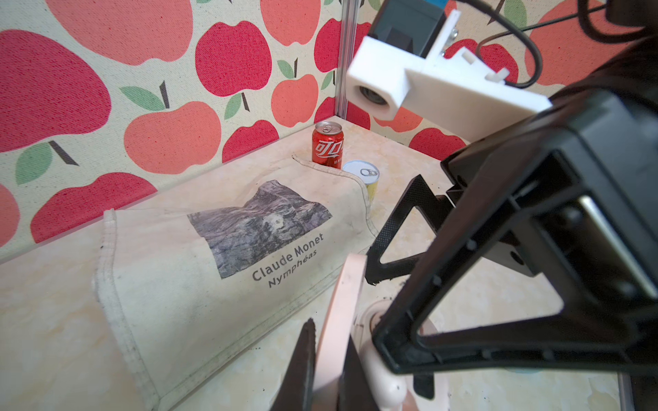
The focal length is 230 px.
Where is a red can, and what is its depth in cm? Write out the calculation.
Location: (327, 133)
Edge pixels: (312, 143), (342, 145)
Span in the image = √((342 - 312)² + (145 - 143)²) = 30 px
True span ≈ 6.0 cm
Distance = focal length · true span / span in the image = 230 · 6.0 / 30 = 46.0 cm
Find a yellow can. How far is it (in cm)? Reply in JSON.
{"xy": [364, 170], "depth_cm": 46.1}
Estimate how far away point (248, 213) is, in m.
0.330
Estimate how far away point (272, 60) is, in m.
0.583
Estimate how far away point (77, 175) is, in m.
0.392
